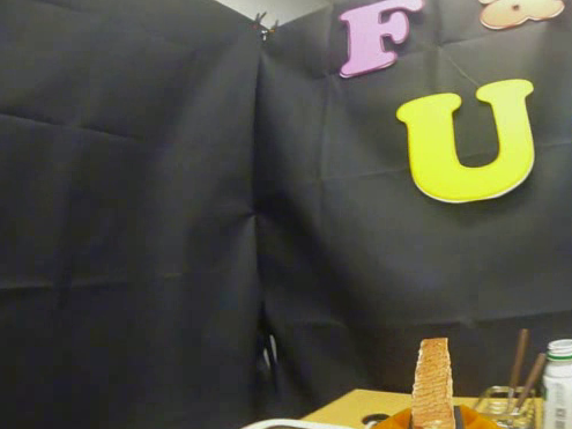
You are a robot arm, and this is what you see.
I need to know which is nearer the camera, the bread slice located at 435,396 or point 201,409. The bread slice located at 435,396.
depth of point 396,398 25.8 inches.
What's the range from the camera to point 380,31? 38.0 inches.
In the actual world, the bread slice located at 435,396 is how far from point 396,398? 25.6 inches.
